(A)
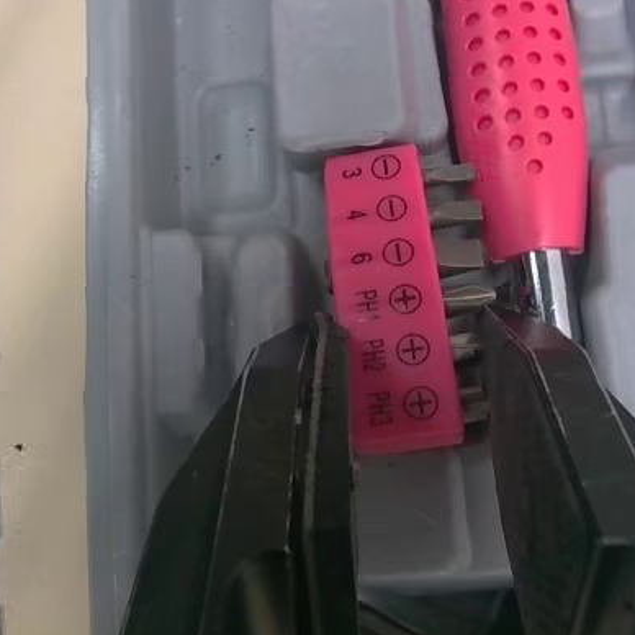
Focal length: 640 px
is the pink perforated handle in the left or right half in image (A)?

right

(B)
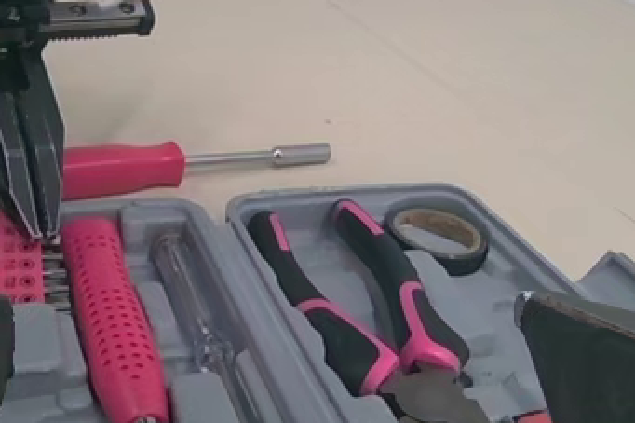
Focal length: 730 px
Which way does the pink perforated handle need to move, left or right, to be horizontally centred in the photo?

right

